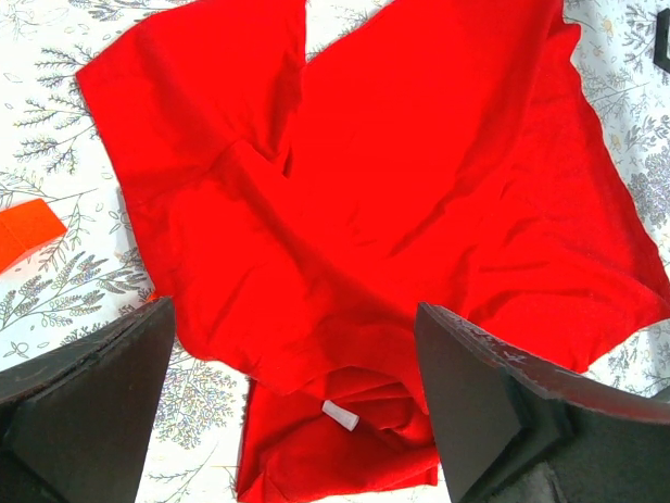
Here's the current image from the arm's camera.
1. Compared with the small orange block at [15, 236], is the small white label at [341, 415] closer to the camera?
No.
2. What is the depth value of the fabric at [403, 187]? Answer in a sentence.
I'd estimate 15.2 inches.
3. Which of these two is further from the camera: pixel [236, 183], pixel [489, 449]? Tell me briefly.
pixel [236, 183]
